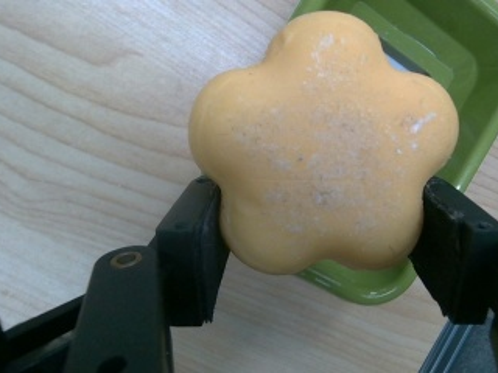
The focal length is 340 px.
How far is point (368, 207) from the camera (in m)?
0.075
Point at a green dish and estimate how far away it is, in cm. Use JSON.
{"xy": [466, 70], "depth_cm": 15.9}
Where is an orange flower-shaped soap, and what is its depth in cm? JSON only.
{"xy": [321, 146], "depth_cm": 7.1}
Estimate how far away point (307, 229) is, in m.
0.075
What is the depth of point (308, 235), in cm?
7.5
